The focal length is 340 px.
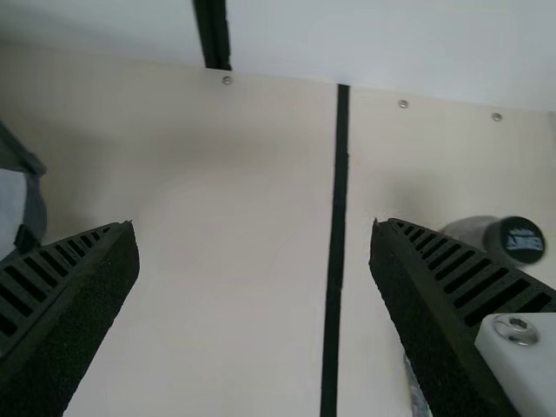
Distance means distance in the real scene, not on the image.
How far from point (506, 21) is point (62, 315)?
492 millimetres

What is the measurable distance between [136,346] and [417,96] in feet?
1.622

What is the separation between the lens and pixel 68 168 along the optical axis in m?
0.429

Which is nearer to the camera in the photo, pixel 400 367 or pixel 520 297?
pixel 520 297

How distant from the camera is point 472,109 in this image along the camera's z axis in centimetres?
50.0

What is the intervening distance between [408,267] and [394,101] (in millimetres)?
463

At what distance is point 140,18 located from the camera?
0.430m

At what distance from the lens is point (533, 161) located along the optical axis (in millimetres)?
477

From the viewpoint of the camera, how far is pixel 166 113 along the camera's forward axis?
0.465 metres

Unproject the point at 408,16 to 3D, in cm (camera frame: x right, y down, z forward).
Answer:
(15.0, -22.0, 38.9)

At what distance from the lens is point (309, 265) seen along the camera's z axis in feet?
1.332

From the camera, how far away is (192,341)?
0.369 meters

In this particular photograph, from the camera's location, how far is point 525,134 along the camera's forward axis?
492 millimetres

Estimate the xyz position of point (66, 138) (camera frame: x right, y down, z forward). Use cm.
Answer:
(-27.8, -9.1, 44.3)

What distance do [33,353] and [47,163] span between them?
45.1cm

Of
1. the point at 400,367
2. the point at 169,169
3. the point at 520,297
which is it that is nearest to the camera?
the point at 520,297

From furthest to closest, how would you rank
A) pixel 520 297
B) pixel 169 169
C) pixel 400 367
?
1. pixel 169 169
2. pixel 400 367
3. pixel 520 297

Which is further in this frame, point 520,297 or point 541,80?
point 541,80

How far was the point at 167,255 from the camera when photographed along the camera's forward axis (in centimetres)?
39.9

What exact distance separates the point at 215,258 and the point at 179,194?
0.094m

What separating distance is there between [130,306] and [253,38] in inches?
14.17

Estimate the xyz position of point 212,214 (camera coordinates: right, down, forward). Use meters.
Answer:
(-0.081, 0.008, 0.420)

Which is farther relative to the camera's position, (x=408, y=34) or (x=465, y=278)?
(x=408, y=34)
